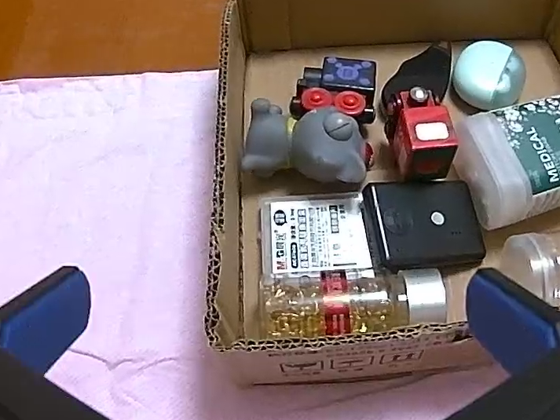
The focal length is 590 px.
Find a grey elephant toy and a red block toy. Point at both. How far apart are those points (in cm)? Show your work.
Grey elephant toy: at (326, 147), depth ≈ 32.1 cm
Red block toy: at (422, 133), depth ≈ 31.6 cm
Gap in the image plane ≈ 5.4 cm
Depth gap = 32.1 − 31.6 = 0.5 cm
Total distance = √(gap in the image plane² + depth gap²) = √(5.4² + 0.5²) = 5.4 cm
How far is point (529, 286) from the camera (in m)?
0.264
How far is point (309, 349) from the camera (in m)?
0.241
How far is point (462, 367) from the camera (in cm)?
29.5
